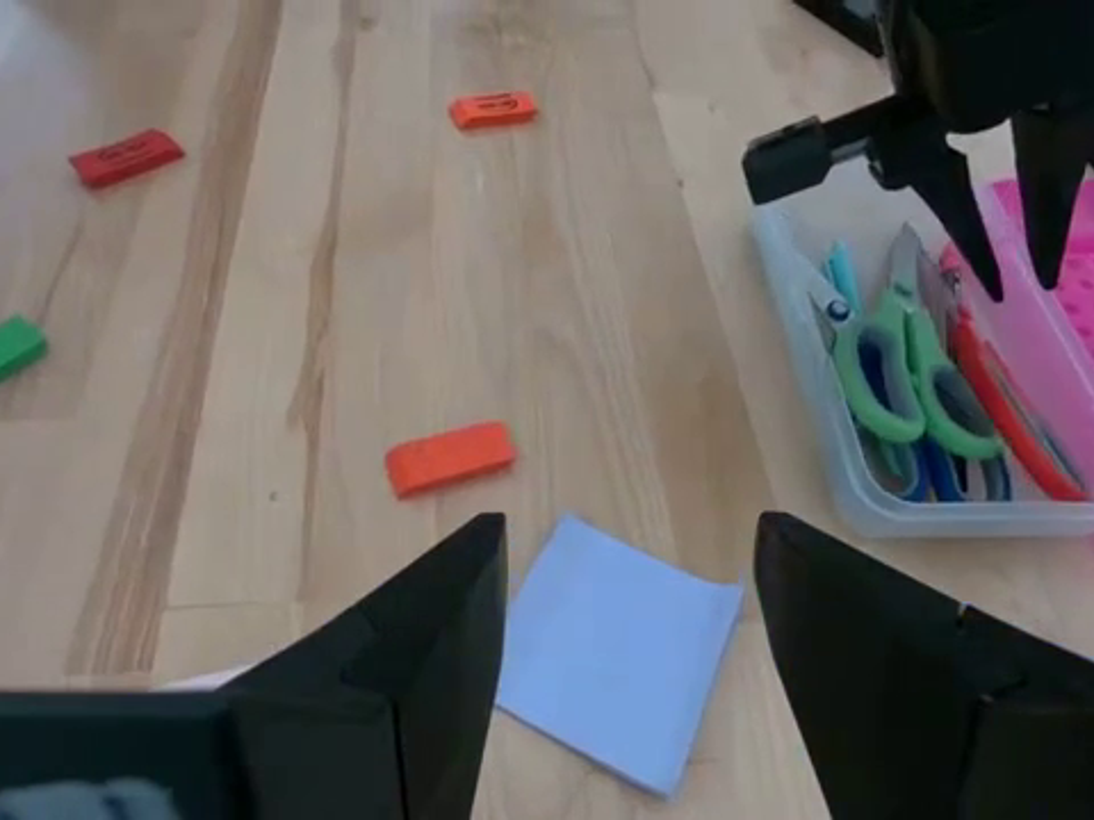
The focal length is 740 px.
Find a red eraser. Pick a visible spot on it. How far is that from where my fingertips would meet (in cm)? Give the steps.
Where the fingertips would meet: pixel (630, 540), depth ≈ 10.9 cm
Red eraser: pixel (137, 156), depth ≈ 36.8 cm
Forward = object depth - fingertip depth = 36.8 - 10.9 = 25.9 cm
Right of the fingertips ≈ -22.2 cm
Down from the fingertips ≈ -14.9 cm
Total distance = √(forward² + right² + down²) = √(25.9² + (-22.2)² + (-14.9)²) = 37.2 cm
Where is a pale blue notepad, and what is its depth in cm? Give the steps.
Pixel: (618, 625)
Edge pixels: (572, 748), (651, 559)
Span in the image = √((651 - 572)² + (748 - 559)²) = 205 px
Physical span ≈ 7.4 cm
Depth = focal length × physical span / span in the image = 740 × 7.4 / 205 = 26.7 cm
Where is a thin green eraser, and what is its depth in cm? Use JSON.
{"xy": [5, 349], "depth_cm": 29.5}
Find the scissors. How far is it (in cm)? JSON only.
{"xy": [1029, 440], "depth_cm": 29.4}
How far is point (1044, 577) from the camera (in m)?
0.307
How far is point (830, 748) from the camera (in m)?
0.083
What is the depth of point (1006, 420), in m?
0.302
